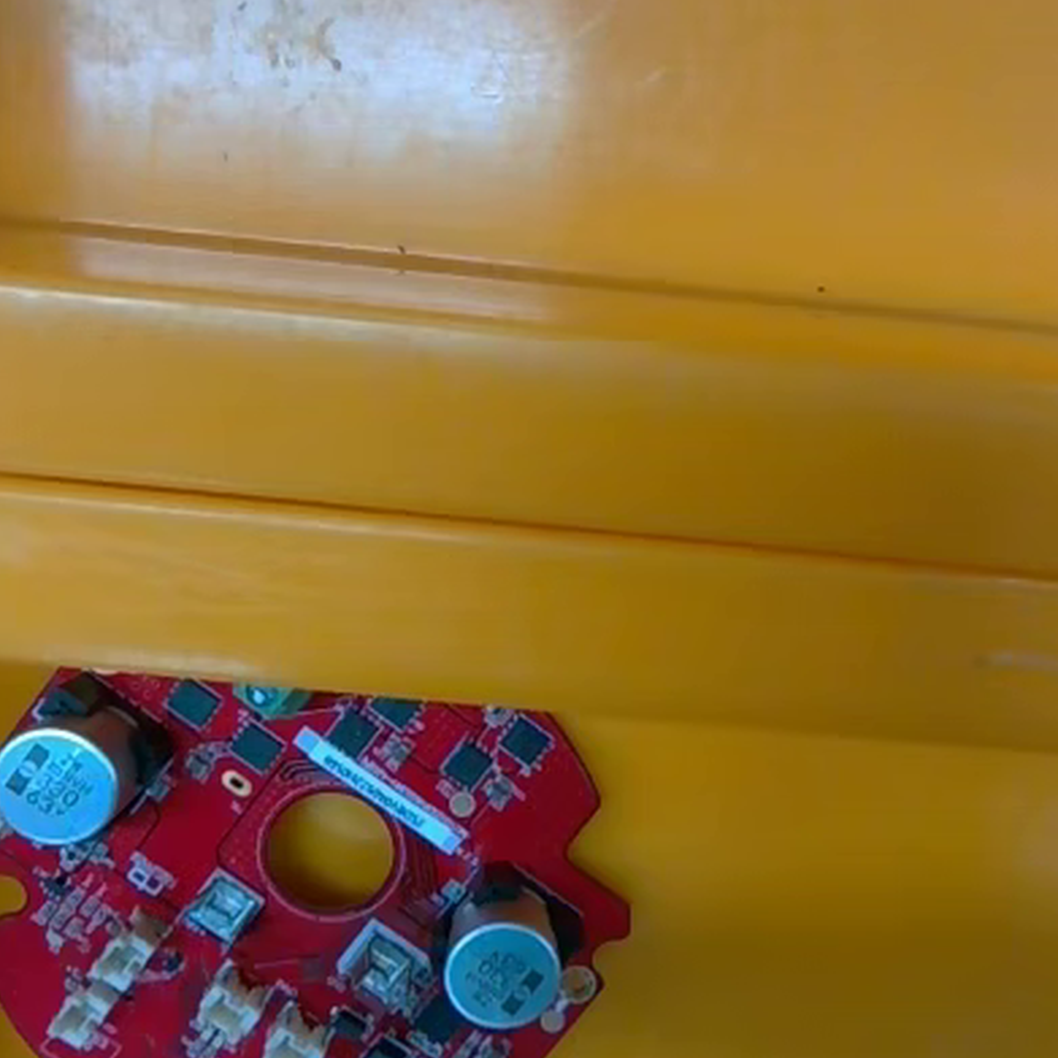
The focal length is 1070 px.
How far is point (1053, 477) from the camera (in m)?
0.08
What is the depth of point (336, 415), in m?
0.08
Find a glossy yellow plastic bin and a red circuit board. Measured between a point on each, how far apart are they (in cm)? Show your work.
Glossy yellow plastic bin: pixel (864, 372), depth ≈ 8.0 cm
Red circuit board: pixel (204, 810), depth ≈ 15.3 cm
Offset across the image ≈ 8.8 cm
Depth offset = 15.3 - 8.0 = 7.3 cm
Total distance = √(offset across the image² + depth offset²) = √(8.8² + 7.3²) = 11.4 cm
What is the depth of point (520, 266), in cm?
13.7
